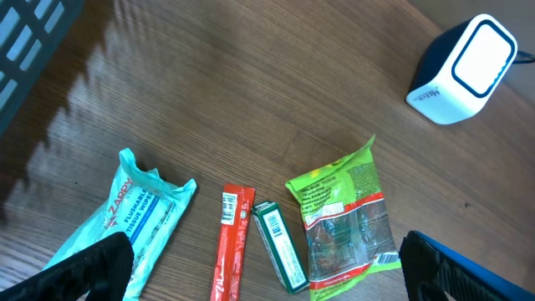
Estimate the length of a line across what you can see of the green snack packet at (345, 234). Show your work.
Real size ≈ 13.8 cm
Opposite edges: (330, 164), (356, 281)
Size in the image = sqrt((356 - 330)^2 + (281 - 164)^2) = 120 px
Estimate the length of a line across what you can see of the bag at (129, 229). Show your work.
Real size ≈ 6.7 cm
Opposite edges: (95, 211), (163, 247)
Size in the image = sqrt((163 - 95)^2 + (247 - 211)^2) = 77 px
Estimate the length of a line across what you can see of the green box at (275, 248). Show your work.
Real size ≈ 2.8 cm
Opposite edges: (267, 252), (292, 242)
Size in the image = sqrt((292 - 267)^2 + (252 - 242)^2) = 27 px
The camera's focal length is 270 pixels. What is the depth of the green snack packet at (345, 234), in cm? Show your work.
Depth = focal length * real size / size in the image = 270 * 13.8 / 120 = 31.1 cm
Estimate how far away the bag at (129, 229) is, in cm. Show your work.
Depth = focal length * real size / size in the image = 270 * 6.7 / 77 = 23.5 cm
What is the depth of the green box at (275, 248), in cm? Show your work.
Depth = focal length * real size / size in the image = 270 * 2.8 / 27 = 28.0 cm
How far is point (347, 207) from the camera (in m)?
0.306
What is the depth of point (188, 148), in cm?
29.2
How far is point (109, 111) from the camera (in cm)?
27.0
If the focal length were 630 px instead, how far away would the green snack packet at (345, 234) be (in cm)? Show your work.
Depth = focal length * real size / size in the image = 630 * 13.8 / 120 = 72.5 cm
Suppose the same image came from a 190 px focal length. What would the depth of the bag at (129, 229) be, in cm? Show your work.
Depth = focal length * real size / size in the image = 190 * 6.7 / 77 = 16.5 cm
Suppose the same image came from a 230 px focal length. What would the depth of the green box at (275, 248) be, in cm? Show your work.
Depth = focal length * real size / size in the image = 230 * 2.8 / 27 = 23.9 cm
